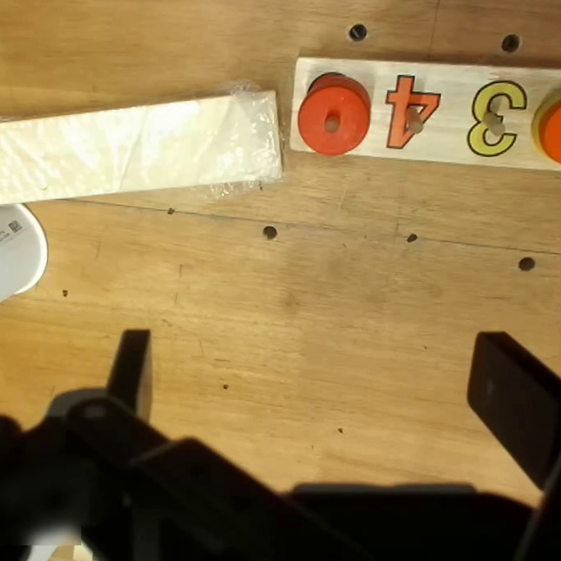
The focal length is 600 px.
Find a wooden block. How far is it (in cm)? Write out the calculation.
Position in the image: (480, 102)
Opposite edges: (504, 166), (508, 67)
Size in pixels = √((508 - 504)² + (166 - 67)²) = 99 px
True size ≈ 5.3 cm
Distance from the camera = focal length · true size / size in pixels = 600 · 5.3 / 99 = 32.1 cm
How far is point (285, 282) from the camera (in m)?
0.416
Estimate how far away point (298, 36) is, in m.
0.347
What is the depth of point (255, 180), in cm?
37.8
